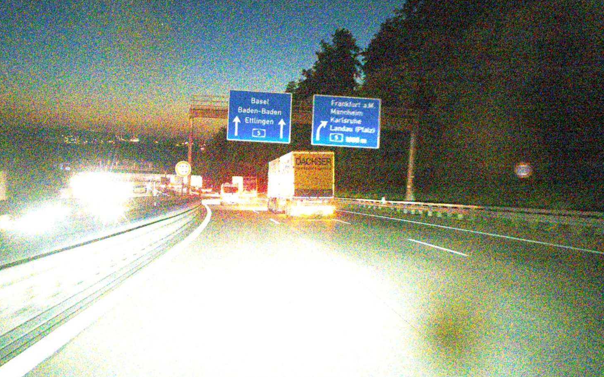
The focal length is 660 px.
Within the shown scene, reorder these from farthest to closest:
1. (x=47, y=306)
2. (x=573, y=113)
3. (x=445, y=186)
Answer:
1. (x=445, y=186)
2. (x=573, y=113)
3. (x=47, y=306)

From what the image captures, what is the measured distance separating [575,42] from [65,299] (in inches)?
2379

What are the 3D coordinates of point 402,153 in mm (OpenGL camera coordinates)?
(10792, 3613, -71899)

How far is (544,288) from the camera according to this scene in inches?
434

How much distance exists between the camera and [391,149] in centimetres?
7496

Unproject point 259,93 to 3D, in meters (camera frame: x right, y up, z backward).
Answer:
(-3.51, 7.50, -55.01)

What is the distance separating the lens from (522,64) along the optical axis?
58.7m

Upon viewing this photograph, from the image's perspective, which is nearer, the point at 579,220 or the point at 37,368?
the point at 37,368

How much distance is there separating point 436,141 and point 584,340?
200 ft

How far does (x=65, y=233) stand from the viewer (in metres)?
9.37

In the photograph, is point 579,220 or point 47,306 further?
point 579,220

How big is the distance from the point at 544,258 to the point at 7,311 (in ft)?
40.5

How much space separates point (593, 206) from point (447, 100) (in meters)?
34.8

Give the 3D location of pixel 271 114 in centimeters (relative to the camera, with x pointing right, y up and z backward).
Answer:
(-251, 586, -5509)

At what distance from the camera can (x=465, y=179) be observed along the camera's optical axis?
161 feet

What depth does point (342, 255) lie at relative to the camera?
1687 centimetres

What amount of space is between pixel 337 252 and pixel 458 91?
50.5 metres

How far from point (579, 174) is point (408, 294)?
2781 centimetres

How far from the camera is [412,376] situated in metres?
5.67

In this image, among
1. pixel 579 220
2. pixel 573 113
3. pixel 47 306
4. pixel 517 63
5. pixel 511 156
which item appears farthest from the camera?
pixel 517 63

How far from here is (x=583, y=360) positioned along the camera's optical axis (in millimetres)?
6279

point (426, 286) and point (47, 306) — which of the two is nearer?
point (47, 306)

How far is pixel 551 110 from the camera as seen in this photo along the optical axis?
39590mm
